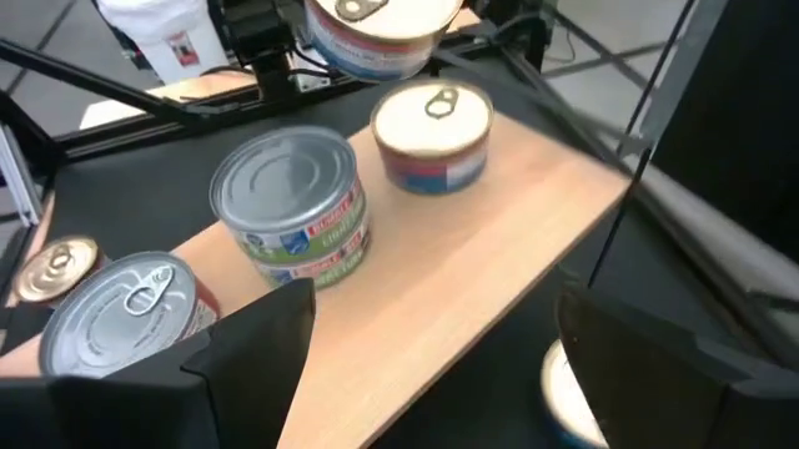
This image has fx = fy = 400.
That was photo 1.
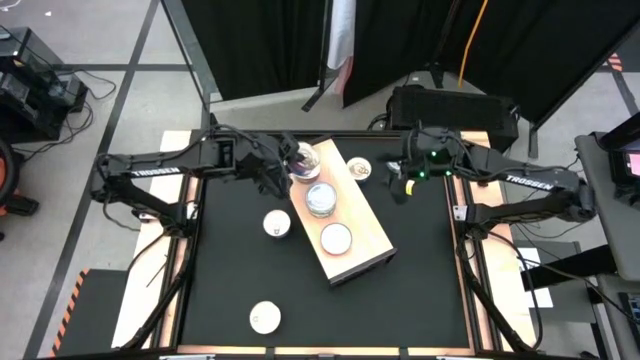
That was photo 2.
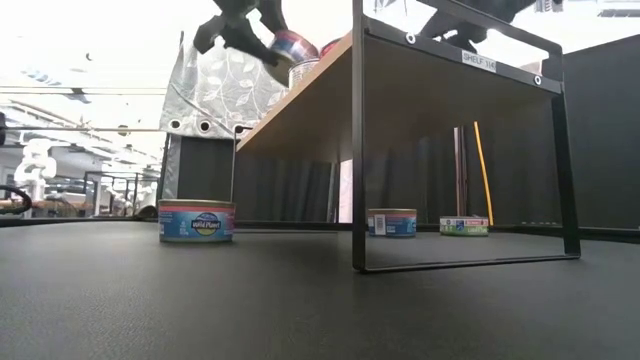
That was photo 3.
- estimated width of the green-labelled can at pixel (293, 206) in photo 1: 7.8cm
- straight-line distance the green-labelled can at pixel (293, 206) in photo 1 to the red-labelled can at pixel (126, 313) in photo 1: 11.6cm
